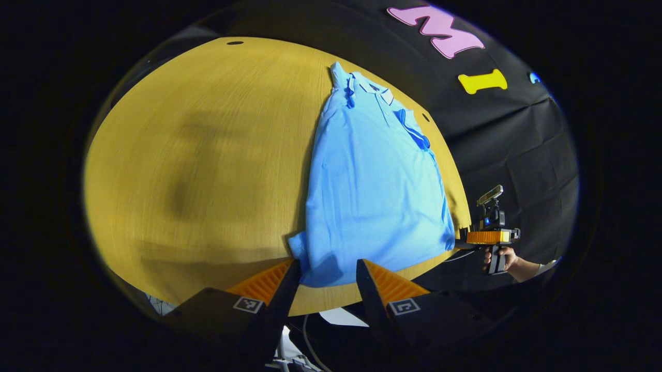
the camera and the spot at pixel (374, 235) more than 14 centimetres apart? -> Yes
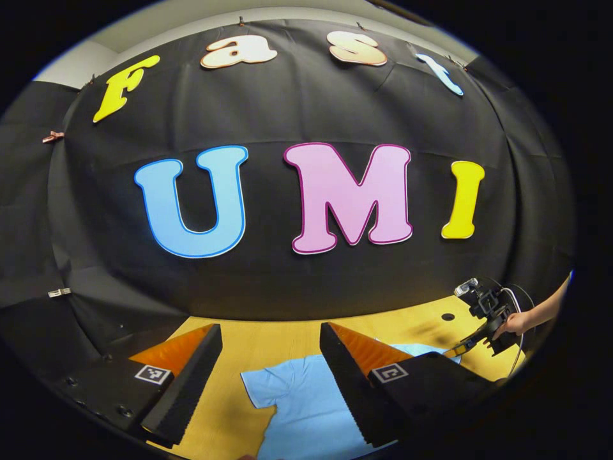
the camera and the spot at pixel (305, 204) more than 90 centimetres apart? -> No
